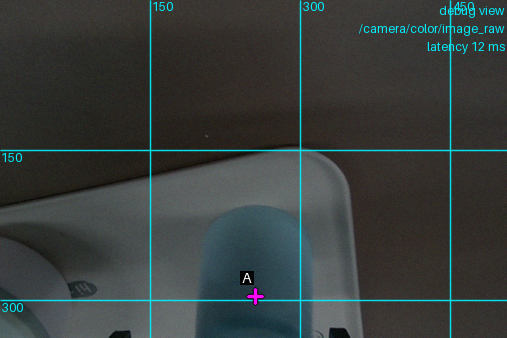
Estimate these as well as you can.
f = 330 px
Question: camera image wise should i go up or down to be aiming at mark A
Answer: Up

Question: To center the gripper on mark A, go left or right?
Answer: Right

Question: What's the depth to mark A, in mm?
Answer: About 152 millimeters

